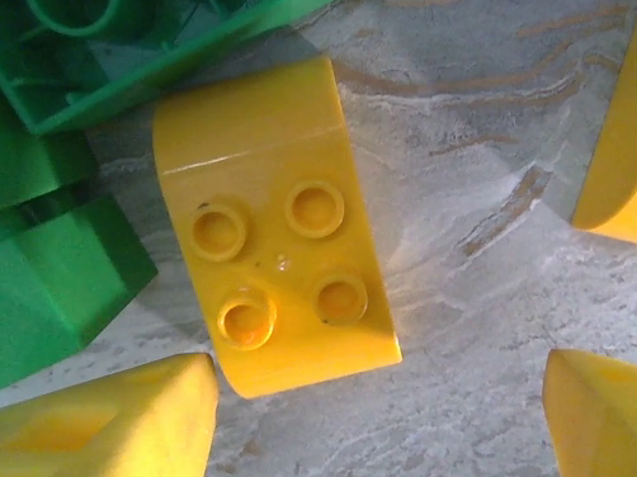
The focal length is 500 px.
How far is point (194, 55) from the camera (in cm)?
7.7
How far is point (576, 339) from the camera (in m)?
0.112
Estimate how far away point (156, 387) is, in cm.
7.5
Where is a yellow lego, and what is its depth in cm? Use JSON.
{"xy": [277, 223], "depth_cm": 8.2}
